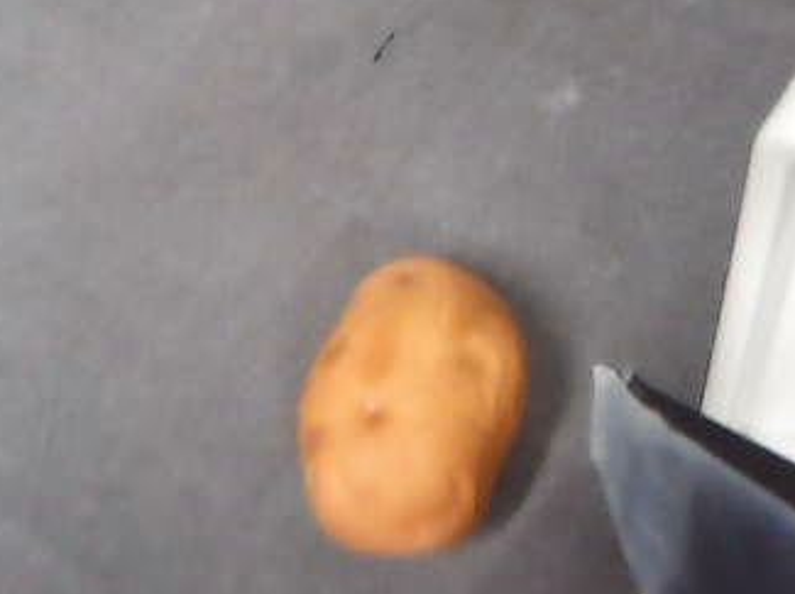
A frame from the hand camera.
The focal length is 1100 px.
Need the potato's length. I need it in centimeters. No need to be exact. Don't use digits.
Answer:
Nine centimetres
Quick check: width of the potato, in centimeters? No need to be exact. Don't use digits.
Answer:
Six centimetres
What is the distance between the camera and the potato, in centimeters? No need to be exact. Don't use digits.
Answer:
Thirty-one centimetres
